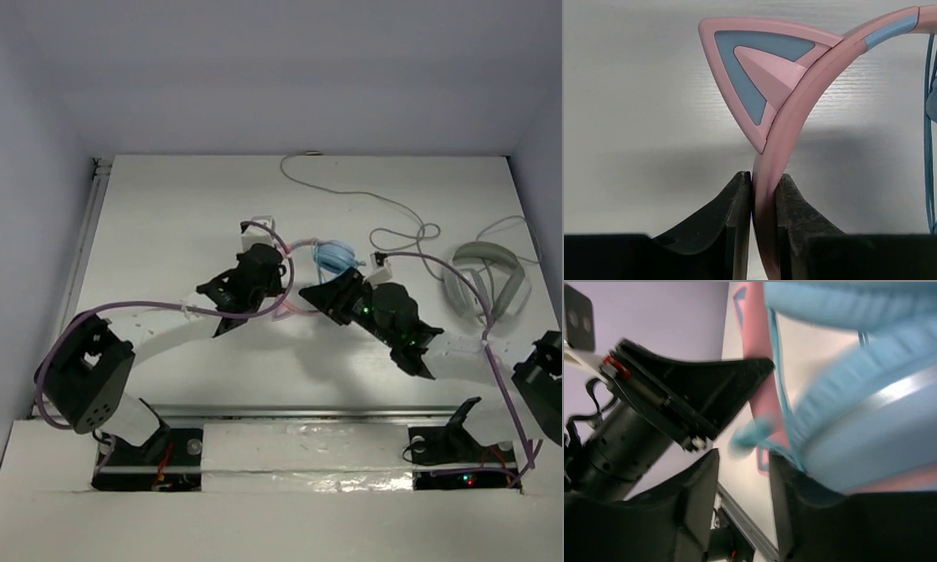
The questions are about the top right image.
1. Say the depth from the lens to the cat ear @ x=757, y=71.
Depth: 11.5 cm.
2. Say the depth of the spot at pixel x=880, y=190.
Depth: 25.8 cm.
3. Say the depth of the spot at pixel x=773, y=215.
Depth: 12.7 cm.
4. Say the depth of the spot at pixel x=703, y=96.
Depth: 24.4 cm.
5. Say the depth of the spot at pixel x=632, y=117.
Depth: 23.5 cm.
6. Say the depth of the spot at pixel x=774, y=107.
Depth: 11.9 cm.
